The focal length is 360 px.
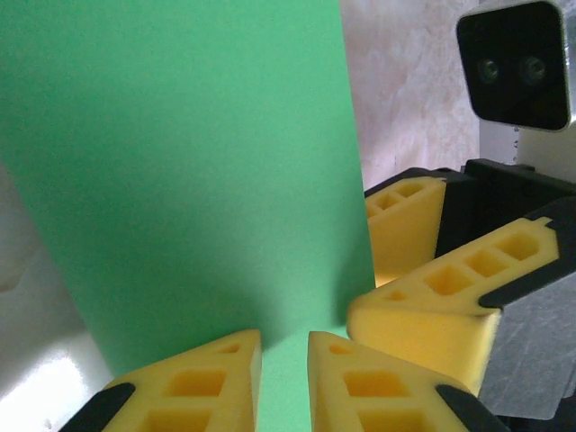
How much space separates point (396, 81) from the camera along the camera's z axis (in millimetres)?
263

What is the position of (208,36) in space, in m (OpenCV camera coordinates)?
(-0.015, -0.037, 0.070)

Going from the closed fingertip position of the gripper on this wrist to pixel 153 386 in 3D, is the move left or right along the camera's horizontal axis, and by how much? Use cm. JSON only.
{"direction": "left", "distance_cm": 2.4}

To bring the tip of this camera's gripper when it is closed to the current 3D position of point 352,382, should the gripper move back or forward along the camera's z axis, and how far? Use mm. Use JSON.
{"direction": "back", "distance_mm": 22}

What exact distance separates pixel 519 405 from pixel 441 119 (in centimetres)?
31.5

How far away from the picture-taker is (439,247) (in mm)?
153

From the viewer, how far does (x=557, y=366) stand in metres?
0.099

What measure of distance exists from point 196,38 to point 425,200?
10.6cm

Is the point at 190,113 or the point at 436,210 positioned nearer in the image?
the point at 190,113

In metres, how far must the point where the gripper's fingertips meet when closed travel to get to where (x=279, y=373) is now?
0.011

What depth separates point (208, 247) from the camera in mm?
81

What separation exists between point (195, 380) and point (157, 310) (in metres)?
0.018

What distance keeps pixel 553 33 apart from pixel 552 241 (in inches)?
2.39

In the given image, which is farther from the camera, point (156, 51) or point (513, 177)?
point (513, 177)

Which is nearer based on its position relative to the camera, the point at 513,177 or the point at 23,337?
the point at 23,337

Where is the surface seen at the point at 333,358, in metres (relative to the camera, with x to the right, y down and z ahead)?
(0.011, 0.030, 0.075)

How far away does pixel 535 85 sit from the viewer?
11.5 cm

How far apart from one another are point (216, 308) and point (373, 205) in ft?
0.280

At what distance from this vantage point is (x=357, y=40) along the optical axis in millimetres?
212

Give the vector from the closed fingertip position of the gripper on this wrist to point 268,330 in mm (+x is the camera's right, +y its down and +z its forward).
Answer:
(-4, -4, 2)

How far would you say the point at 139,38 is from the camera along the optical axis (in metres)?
0.065

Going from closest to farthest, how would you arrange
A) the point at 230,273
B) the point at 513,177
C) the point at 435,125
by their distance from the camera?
the point at 230,273 → the point at 513,177 → the point at 435,125

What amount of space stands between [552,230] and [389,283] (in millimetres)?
48

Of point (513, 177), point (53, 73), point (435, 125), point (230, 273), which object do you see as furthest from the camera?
point (435, 125)

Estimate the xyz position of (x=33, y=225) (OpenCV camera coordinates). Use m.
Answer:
(-0.063, 0.002, 0.089)

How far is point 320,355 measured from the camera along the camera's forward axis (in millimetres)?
77

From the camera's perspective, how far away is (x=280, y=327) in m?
0.097
